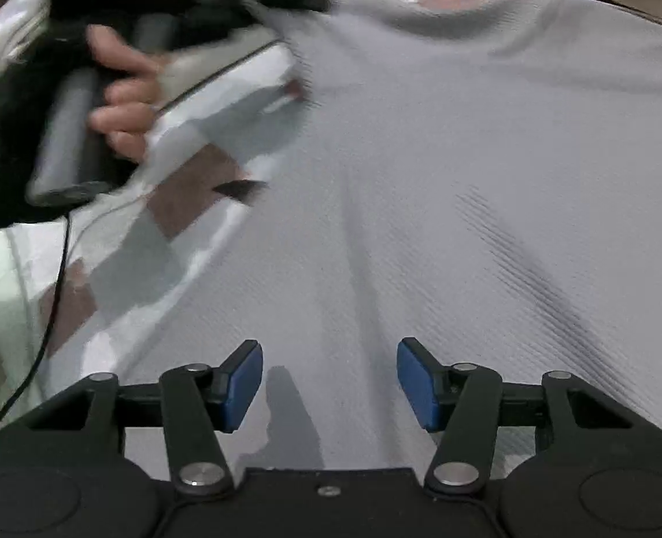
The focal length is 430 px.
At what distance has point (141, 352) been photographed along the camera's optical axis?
0.708 ft

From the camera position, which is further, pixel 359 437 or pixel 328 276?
pixel 328 276

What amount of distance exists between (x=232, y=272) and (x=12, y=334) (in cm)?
19.6

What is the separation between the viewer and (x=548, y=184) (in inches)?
7.13

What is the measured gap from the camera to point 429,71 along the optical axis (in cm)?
25.2

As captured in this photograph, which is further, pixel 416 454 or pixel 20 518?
pixel 416 454

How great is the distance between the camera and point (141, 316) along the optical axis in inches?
9.07

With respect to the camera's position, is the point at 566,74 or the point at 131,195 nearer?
the point at 566,74

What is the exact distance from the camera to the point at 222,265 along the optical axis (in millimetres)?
230

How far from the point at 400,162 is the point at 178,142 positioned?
19.6 centimetres

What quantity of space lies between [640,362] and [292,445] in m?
0.138

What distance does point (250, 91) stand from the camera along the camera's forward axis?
0.330 m

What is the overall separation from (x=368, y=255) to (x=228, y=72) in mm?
269

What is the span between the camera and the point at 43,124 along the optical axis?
0.159m

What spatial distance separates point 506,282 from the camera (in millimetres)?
166

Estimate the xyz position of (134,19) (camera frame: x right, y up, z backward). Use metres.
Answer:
(-0.102, 0.128, -0.180)

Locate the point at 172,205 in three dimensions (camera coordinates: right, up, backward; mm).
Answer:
(-107, 42, -278)

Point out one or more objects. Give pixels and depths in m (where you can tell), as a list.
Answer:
- thin black cable [61,269]
- grey shirt [476,174]: 0.199 m
- checked sheet [192,205]: 0.270 m
